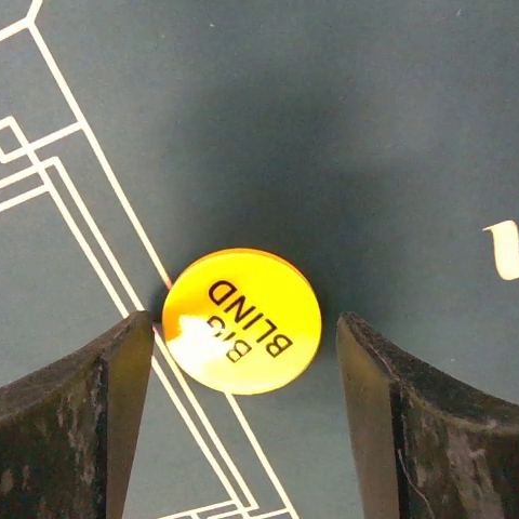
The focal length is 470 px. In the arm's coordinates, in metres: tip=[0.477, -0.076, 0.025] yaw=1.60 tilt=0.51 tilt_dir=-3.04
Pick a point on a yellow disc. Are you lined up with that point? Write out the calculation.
Yellow disc: at (242, 310)
Where the gripper would land: (247, 322)
Offset right in the picture ≈ -0.002 m
Offset up in the picture ≈ 0.005 m
Picture right, in the arm's axes = (cos(yaw), sin(yaw)) = (cos(1.60), sin(1.60)) = (-0.029, 1.000)
Picture up, in the arm's axes = (-sin(yaw), cos(yaw)) = (-1.000, -0.029)
Move = offset right × picture right + offset up × picture up = -0.002 × (-0.029, 1.000) + 0.005 × (-1.000, -0.029) = (-0.005, -0.002) m
New position = tip + move = (0.477, -0.076) + (-0.005, -0.002) = (0.472, -0.078) m
Distance to move = √((-0.005)² + (-0.002)²) = 0.005 m
Lined up (within 0.02 m)? 0.005 < 0.02, so yes
